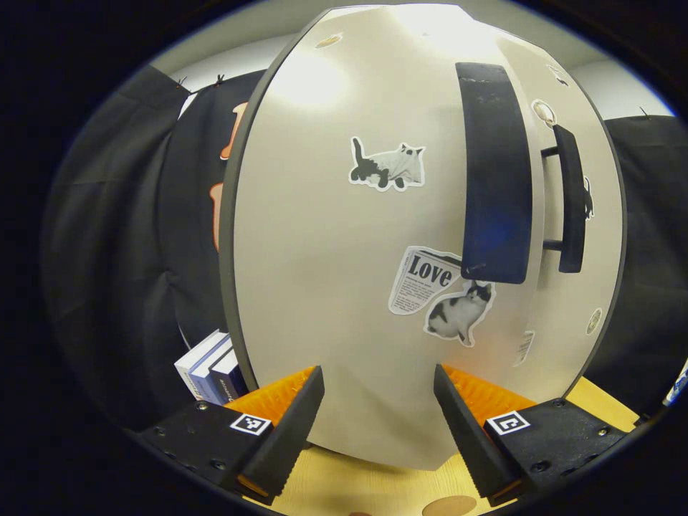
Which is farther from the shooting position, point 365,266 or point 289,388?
point 365,266

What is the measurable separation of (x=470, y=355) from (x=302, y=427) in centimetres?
12.1

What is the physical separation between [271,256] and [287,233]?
25 millimetres

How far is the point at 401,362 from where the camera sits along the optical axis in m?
0.150

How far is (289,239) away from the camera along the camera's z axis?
0.549 feet

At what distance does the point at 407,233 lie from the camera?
5.44 inches

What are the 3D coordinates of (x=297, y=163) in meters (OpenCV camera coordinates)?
(-0.037, -0.080, 0.158)

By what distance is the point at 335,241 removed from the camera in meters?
0.156

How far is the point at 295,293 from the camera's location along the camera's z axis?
0.562 ft

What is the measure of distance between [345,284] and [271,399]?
98 millimetres

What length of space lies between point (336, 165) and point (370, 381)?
0.190m

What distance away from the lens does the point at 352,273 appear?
15.4 centimetres

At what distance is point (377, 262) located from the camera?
5.81 inches

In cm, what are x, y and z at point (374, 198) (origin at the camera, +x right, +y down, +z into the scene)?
(1.9, -4.4, 14.3)

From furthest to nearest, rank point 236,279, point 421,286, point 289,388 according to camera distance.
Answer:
point 236,279, point 421,286, point 289,388

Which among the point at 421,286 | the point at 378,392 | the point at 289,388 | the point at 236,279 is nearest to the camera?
the point at 289,388

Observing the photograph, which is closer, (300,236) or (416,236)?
(416,236)

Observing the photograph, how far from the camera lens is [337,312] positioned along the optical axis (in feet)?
0.531

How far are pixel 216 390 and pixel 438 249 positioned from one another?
0.369 meters

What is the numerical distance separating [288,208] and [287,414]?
0.492 ft

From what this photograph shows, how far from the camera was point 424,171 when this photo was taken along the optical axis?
0.425 feet

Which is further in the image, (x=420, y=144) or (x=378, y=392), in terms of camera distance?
(x=378, y=392)

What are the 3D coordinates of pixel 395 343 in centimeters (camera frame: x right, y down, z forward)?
(3.5, 7.0, 15.0)
